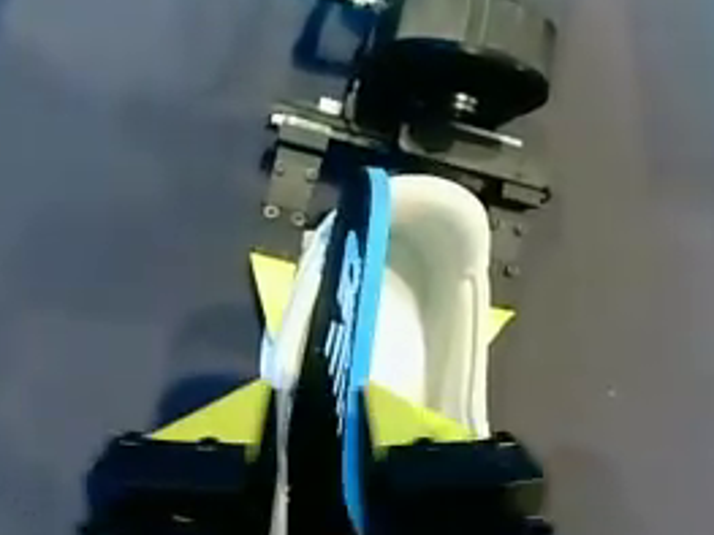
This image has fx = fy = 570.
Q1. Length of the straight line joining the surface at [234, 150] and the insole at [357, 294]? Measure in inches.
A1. 7.1

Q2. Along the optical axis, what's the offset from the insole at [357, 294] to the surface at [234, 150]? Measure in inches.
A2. 6.1

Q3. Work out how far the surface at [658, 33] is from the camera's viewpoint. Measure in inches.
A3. 14.6

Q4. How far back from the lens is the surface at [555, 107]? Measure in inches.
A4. 13.2

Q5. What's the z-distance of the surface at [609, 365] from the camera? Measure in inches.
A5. 12.2

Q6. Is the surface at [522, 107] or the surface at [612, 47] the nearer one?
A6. surface at [522, 107]

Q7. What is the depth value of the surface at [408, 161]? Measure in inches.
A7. 9.8

